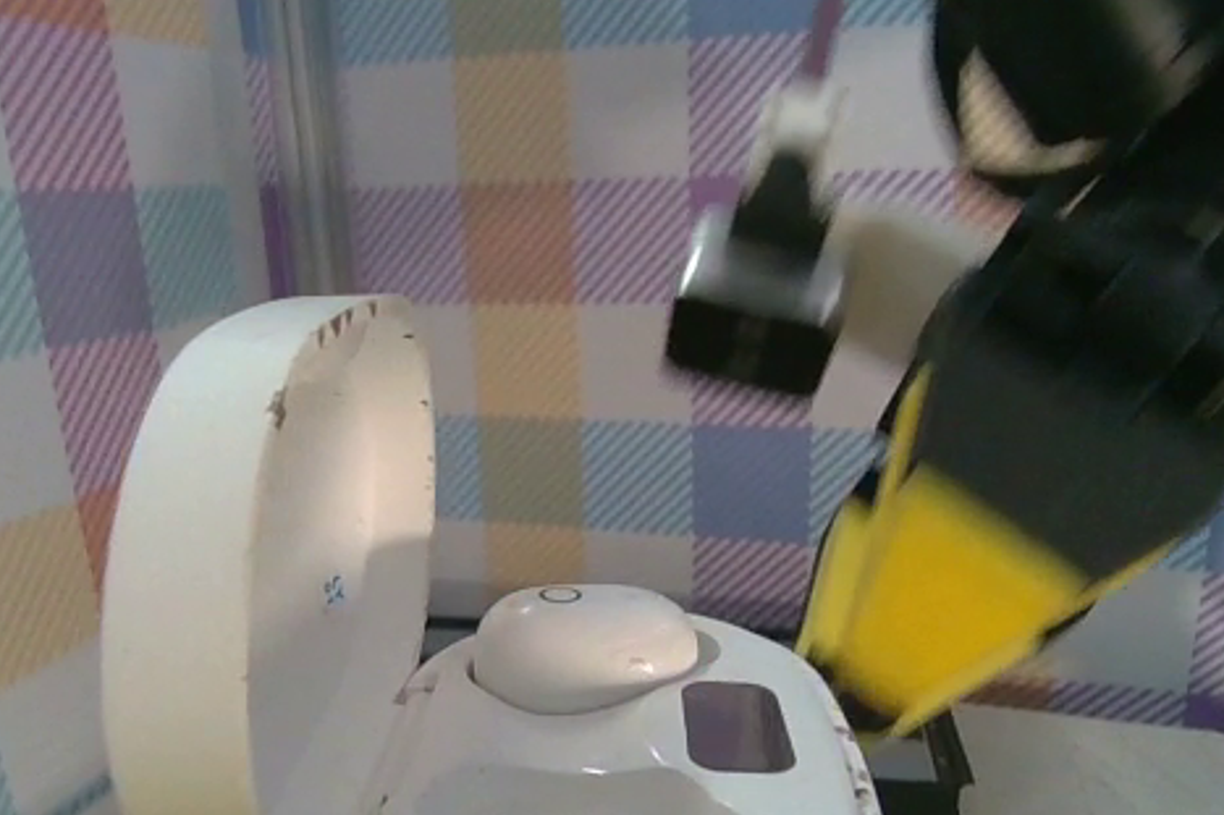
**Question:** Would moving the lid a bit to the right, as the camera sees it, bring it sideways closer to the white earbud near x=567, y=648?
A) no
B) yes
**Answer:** B

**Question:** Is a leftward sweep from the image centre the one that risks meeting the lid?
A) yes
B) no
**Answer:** A

